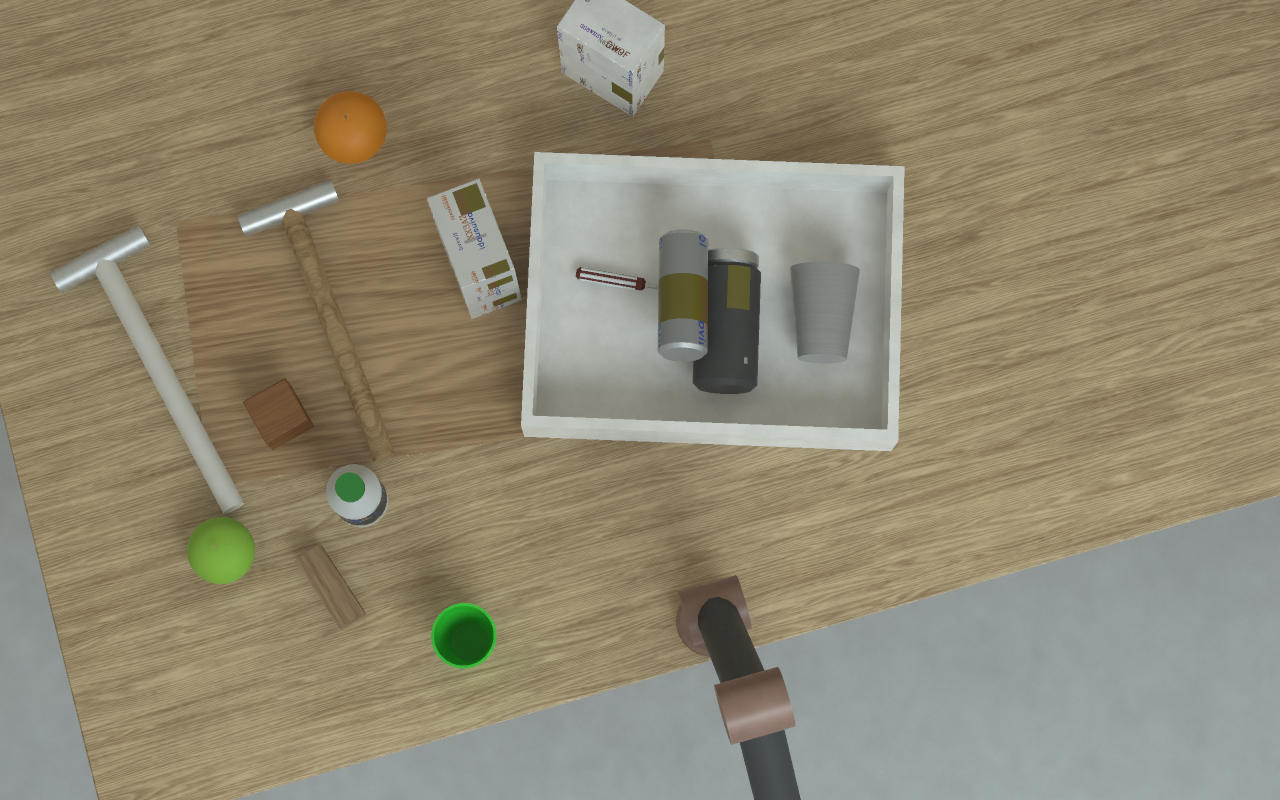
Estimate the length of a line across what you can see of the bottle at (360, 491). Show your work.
Physical size ≈ 5.6 cm
Edges: (338, 514), (376, 476)
Size in pixels = √((376 - 338)² + (514 - 476)²) = 54 px
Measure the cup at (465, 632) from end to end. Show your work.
Physical size ≈ 6.8 cm
Edges: (440, 658), (486, 612)
Size in pixels = √((486 - 440)² + (658 - 612)²) = 65 px
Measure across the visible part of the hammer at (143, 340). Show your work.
Physical size ≈ 33.0 cm
Edges: (94, 248), (234, 510)
Size in pixels = √((234 - 94)² + (510 - 248)²) = 297 px
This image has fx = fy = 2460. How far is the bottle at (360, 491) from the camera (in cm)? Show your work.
Distance from the camera = focal length × physical size / size in pixels = 2460 × 5.6 / 54 = 255.1 cm
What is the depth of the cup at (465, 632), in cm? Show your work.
Distance from the camera = focal length × physical size / size in pixels = 2460 × 6.8 / 65 = 257.4 cm
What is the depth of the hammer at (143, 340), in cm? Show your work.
Distance from the camera = focal length × physical size / size in pixels = 2460 × 33.0 / 297 = 273.3 cm
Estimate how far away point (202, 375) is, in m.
2.693
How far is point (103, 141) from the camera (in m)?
2.739
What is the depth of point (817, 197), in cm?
272.2
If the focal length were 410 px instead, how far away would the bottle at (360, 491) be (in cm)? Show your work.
Distance from the camera = focal length × physical size / size in pixels = 410 × 5.6 / 54 = 42.5 cm
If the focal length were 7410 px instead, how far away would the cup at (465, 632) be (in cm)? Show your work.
Distance from the camera = focal length × physical size / size in pixels = 7410 × 6.8 / 65 = 775.2 cm
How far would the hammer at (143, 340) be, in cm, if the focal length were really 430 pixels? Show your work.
Distance from the camera = focal length × physical size / size in pixels = 430 × 33.0 / 297 = 47.8 cm
